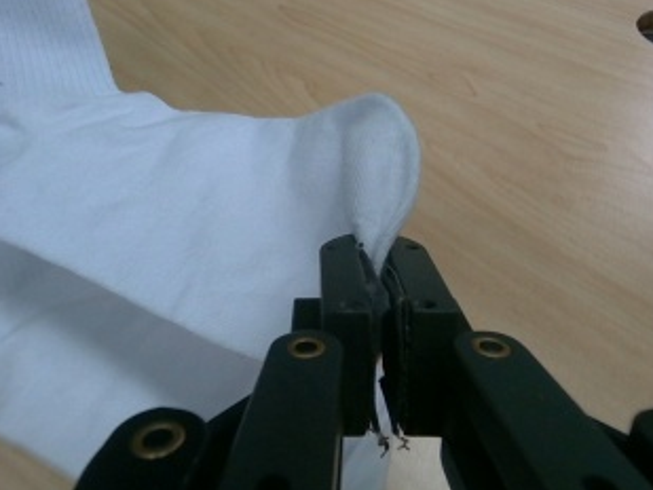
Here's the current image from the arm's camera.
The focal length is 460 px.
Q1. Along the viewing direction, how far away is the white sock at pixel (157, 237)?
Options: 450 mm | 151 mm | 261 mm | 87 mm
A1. 151 mm

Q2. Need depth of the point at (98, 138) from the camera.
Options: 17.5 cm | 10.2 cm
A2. 17.5 cm

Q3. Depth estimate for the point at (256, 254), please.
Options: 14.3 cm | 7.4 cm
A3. 14.3 cm

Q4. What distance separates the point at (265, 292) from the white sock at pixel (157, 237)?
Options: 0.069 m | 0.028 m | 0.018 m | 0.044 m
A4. 0.044 m

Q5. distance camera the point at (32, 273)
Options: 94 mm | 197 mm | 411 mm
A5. 197 mm

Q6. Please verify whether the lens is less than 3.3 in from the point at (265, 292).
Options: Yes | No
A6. No

